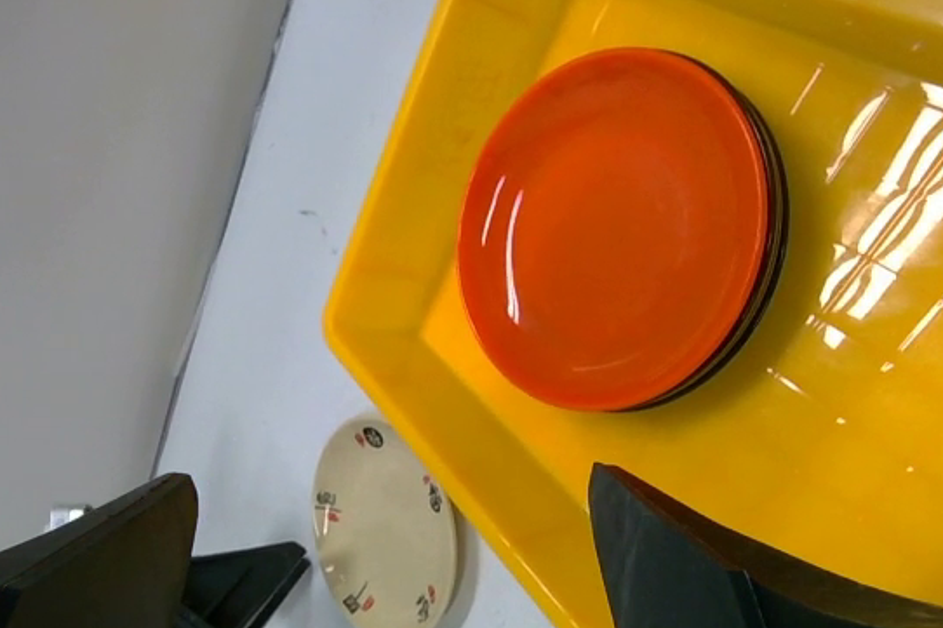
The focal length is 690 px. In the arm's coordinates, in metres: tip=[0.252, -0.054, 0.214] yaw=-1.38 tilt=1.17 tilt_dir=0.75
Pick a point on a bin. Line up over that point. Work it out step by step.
Bin: pixel (829, 442)
Going straight down, the gripper lands at: (784, 444)
Gap right in the image ~ 0.015 m
Gap up in the image ~ 0.001 m
Image right, in the arm's axes = (cos(yaw), sin(yaw)) = (cos(-1.38), sin(-1.38)) = (0.190, -0.982)
Image up, in the arm's axes = (-sin(yaw), cos(yaw)) = (0.982, 0.190)
Move = gap right * image right + gap up * image up = 0.015 * (0.190, -0.982) + 0.001 * (0.982, 0.190) = (0.004, -0.015) m
New position = tip + move = (0.252, -0.054) + (0.004, -0.015) = (0.256, -0.069) m
Length of the move = sqrt(0.004**2 + (-0.015)**2) = 0.016 m
Lined up to begin with (within 0.02 m)? 0.016 < 0.02, so yes
